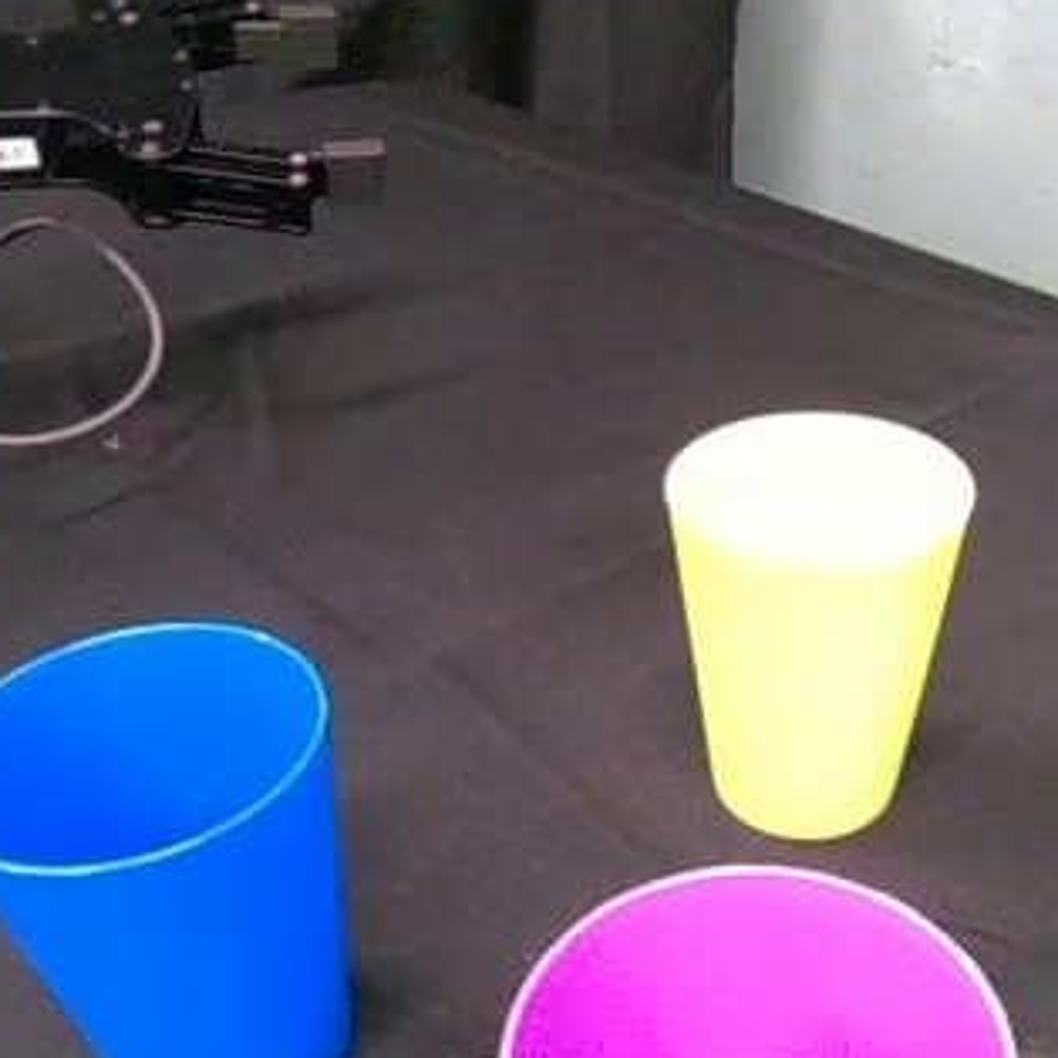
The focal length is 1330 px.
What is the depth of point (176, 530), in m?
0.43
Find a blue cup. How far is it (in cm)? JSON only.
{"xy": [129, 796], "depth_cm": 25.3}
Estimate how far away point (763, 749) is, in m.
0.29
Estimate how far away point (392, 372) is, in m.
0.52
